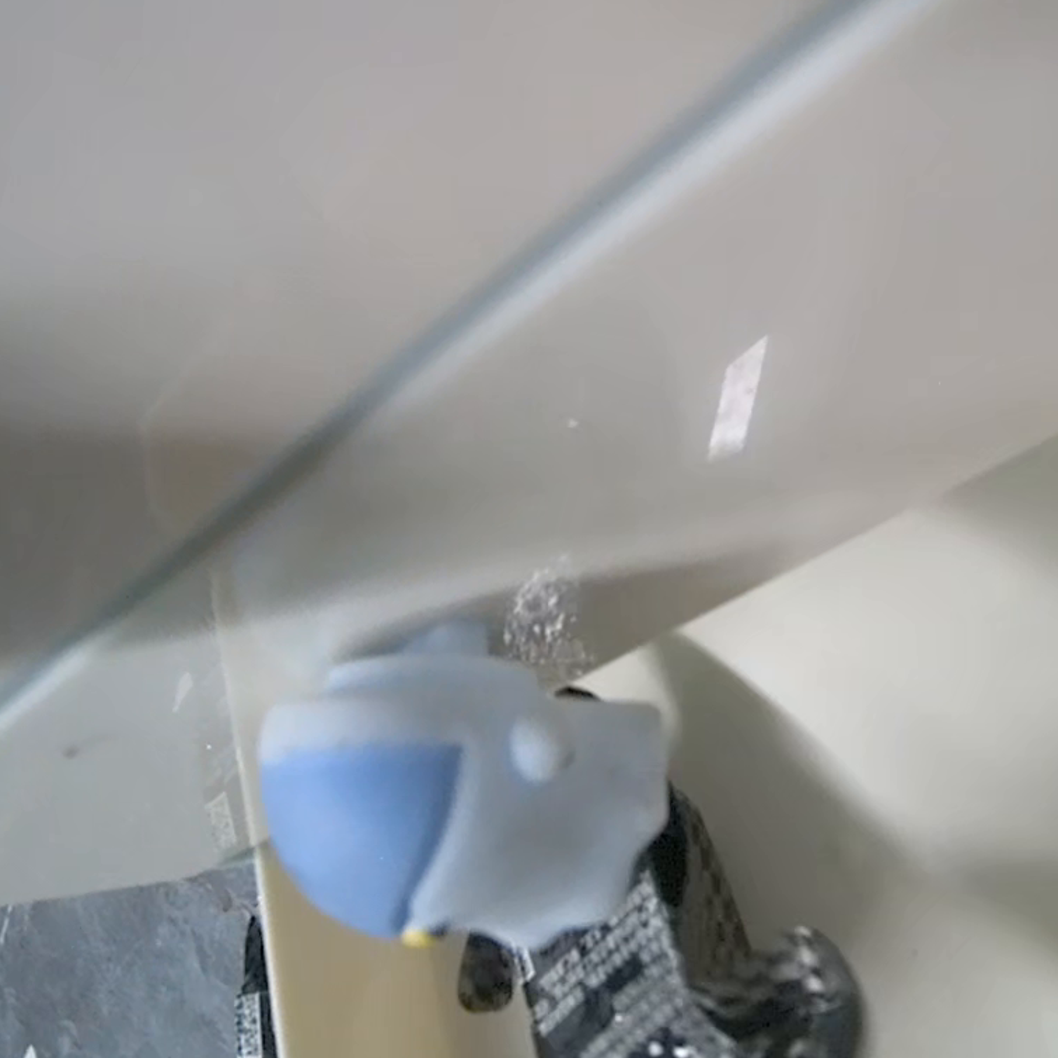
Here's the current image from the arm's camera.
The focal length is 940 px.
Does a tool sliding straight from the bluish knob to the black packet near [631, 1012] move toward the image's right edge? Yes
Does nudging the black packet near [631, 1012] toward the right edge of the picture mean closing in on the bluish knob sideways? No
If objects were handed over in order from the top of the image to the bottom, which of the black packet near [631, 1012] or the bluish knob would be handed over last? The black packet
